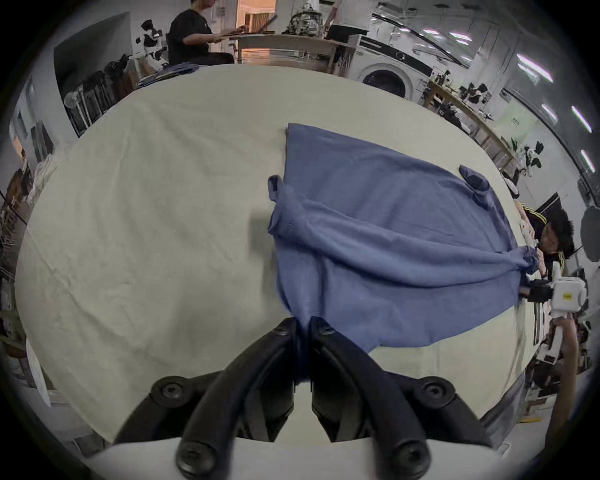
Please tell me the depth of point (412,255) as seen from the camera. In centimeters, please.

17.4 cm

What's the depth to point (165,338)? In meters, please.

0.108 m

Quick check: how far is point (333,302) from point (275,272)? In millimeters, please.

56 mm

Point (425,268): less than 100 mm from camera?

no

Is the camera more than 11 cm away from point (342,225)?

yes

